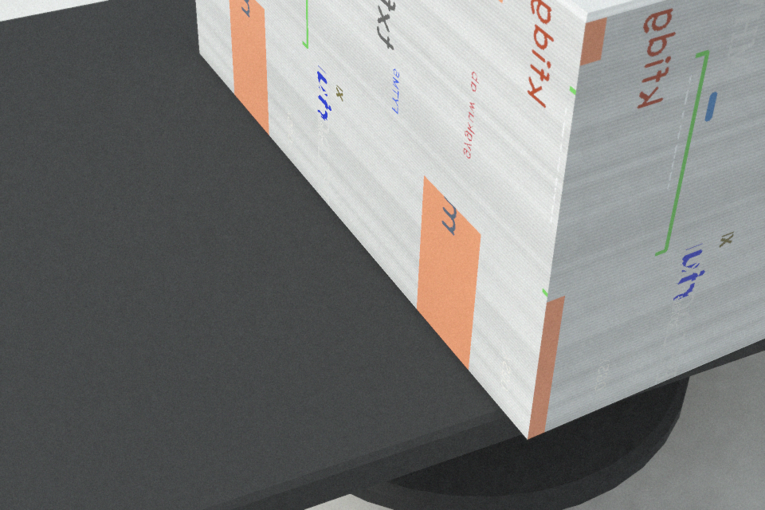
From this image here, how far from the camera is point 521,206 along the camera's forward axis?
0.191m

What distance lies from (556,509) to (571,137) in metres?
0.135

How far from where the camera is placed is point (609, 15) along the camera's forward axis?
16.5 cm

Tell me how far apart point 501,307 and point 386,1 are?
0.169 ft

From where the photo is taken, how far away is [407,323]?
0.233 metres

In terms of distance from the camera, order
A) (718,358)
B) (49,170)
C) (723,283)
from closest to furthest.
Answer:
(723,283) < (718,358) < (49,170)

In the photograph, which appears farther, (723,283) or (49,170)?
(49,170)

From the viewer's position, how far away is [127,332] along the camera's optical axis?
230mm

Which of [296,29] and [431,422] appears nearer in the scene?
[431,422]

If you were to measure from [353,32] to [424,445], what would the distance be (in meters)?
0.070

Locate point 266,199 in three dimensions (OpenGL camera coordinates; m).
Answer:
(-0.023, 0.011, -0.260)

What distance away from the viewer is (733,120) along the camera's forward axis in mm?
190

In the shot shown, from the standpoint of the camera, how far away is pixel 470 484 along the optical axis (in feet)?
0.941

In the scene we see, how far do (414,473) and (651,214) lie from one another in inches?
4.49

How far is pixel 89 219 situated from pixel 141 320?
0.103ft

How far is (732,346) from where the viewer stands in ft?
0.746

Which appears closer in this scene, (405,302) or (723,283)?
(723,283)

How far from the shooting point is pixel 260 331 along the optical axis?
231 millimetres

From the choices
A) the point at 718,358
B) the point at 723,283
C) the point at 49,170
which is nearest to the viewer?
the point at 723,283

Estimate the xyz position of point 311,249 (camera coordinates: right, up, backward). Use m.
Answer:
(-0.013, 0.001, -0.248)

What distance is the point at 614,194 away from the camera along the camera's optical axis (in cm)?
18.6

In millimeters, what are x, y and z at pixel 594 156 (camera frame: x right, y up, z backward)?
(29, 13, -179)
